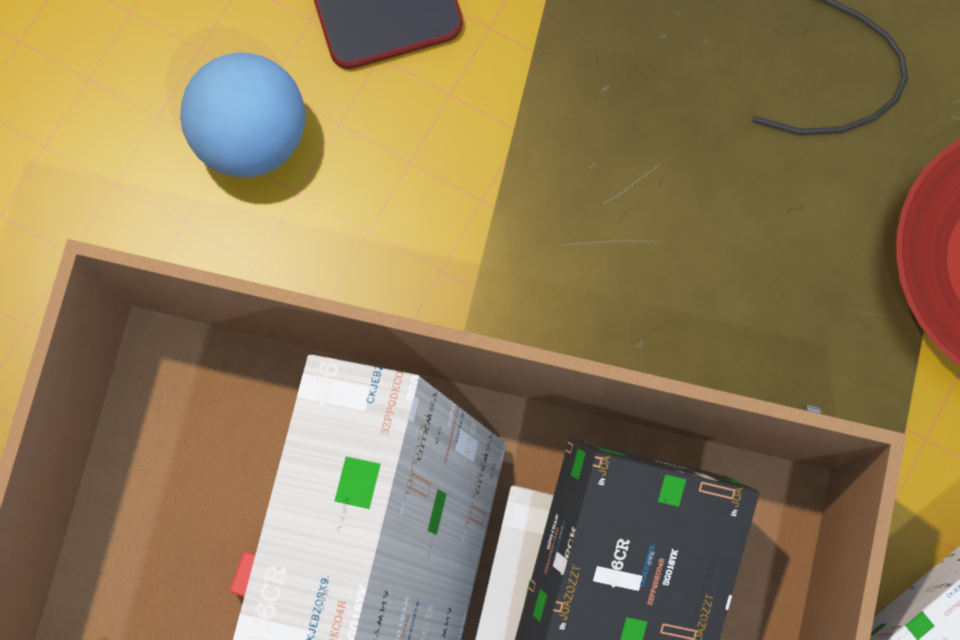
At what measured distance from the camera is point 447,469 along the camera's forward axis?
694 mm

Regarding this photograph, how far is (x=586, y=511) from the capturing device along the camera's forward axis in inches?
27.12

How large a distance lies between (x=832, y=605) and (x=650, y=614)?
0.093 metres

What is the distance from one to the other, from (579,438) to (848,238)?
18.8 cm

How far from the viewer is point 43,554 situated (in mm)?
758

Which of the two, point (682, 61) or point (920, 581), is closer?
point (920, 581)

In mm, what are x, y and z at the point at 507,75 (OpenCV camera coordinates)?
(16, -138, 846)

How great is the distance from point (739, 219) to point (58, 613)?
423 mm

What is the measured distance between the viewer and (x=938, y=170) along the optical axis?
32.06 inches

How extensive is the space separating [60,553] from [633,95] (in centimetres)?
40.0

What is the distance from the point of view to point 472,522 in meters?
0.750

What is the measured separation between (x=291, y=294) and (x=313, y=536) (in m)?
0.126

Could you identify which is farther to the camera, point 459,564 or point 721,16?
point 721,16

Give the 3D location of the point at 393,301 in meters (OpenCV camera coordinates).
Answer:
(-0.047, -0.010, 0.819)

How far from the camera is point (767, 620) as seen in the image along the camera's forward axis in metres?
0.783

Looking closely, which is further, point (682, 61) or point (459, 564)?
point (682, 61)

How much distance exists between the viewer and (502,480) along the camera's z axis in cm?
79.6

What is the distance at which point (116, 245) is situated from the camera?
2.705 feet

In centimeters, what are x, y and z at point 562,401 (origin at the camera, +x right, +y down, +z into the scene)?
(4.3, 4.3, 78.6)

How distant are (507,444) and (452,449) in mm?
108

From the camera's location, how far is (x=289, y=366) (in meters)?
0.808
